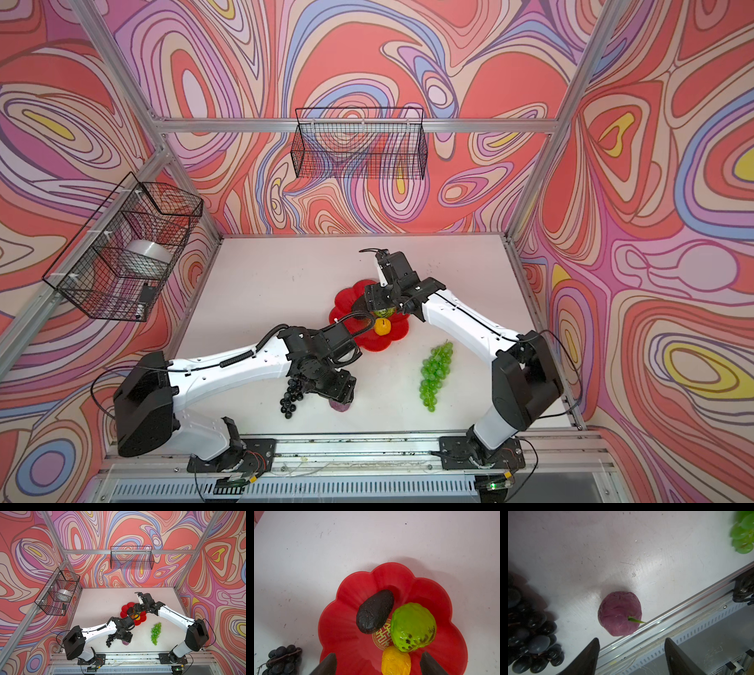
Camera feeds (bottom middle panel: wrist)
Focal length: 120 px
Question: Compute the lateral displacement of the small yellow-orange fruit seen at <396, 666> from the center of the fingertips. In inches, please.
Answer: 1.2 inches right

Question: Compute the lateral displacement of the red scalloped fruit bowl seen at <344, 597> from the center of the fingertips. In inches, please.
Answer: 2.7 inches left

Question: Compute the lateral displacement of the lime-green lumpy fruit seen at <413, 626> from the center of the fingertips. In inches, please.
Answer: 2.1 inches right

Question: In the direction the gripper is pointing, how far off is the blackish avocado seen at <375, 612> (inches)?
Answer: roughly 4.3 inches

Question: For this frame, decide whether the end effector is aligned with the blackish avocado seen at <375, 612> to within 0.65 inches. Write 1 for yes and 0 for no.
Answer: 0

